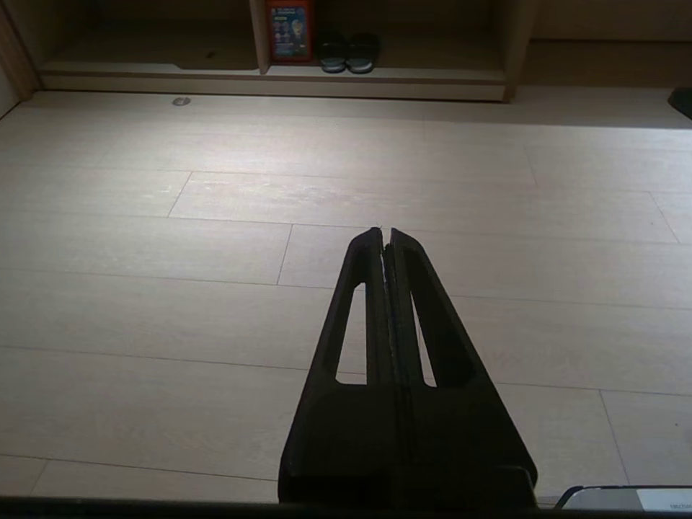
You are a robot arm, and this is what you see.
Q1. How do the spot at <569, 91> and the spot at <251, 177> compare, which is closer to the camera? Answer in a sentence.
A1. Pretty sure it's the spot at <251, 177>.

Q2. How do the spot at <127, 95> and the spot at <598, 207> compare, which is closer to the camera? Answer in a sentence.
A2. Pretty sure it's the spot at <598, 207>.

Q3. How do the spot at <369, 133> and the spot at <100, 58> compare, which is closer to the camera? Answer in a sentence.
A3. Pretty sure it's the spot at <369, 133>.

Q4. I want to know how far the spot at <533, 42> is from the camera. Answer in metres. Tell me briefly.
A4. Maybe 1.85m.

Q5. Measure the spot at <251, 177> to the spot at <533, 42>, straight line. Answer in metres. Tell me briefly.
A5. approx 1.31m

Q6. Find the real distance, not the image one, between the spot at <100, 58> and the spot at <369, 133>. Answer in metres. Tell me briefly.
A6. About 1.03m.

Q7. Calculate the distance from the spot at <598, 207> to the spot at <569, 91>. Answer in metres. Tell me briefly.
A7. Just about 0.62m.

